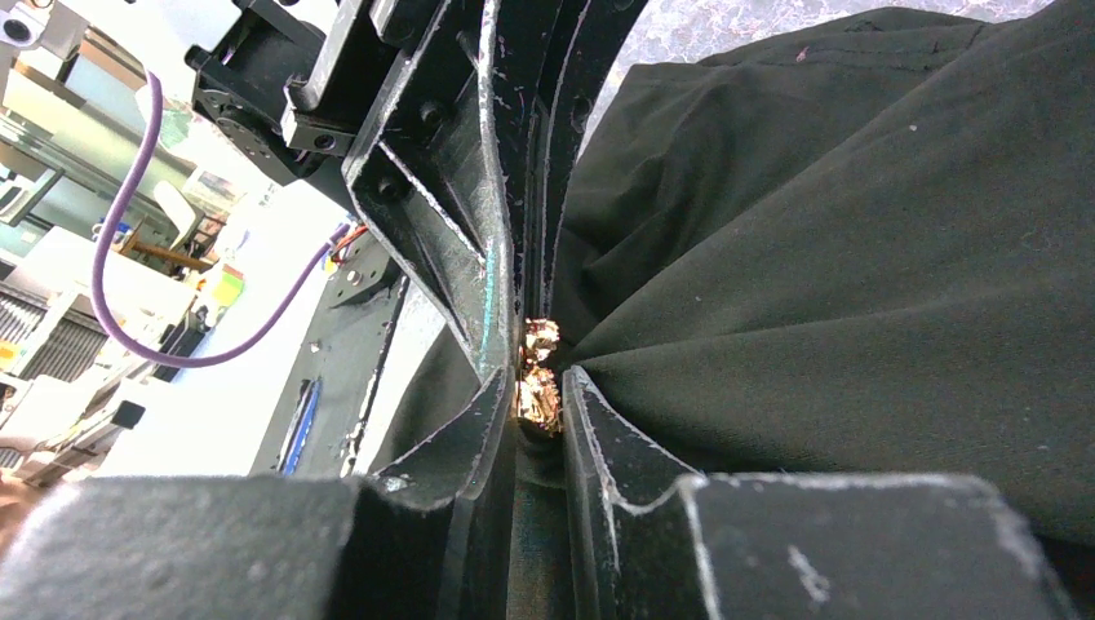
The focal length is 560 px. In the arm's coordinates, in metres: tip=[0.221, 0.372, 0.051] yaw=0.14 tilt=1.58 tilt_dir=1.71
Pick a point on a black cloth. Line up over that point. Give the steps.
Black cloth: at (823, 310)
Where the gripper would land: (620, 432)
Gap right in the image ≈ 0.069 m
Gap up in the image ≈ 0.006 m
Image right, in the arm's axes = (cos(yaw), sin(yaw)) = (cos(0.14), sin(0.14)) = (0.990, 0.140)
Image up, in the arm's axes = (-sin(yaw), cos(yaw)) = (-0.140, 0.990)
Move = gap right × image right + gap up × image up = 0.069 × (0.990, 0.140) + 0.006 × (-0.140, 0.990) = (0.067, 0.016) m
Target = tip + move = (0.221, 0.372) + (0.067, 0.016) = (0.288, 0.388) m
Distance to move = √(0.067² + 0.016²) = 0.069 m
Already lined up (within 0.02 m)? 0.069 ≥ 0.02, so no
